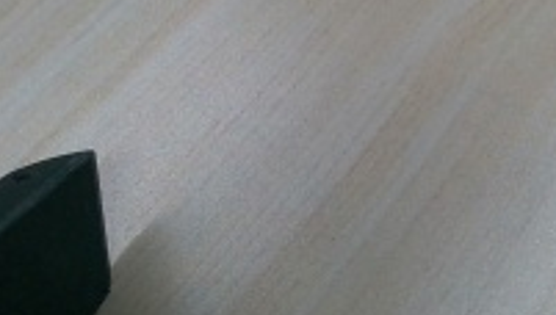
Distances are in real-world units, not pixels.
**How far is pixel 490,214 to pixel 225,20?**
0.066 m.

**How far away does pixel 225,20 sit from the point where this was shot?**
0.126 m.

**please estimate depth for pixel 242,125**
0.115 m.

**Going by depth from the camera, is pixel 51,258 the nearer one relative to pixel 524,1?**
Yes.

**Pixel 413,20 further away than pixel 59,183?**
Yes.

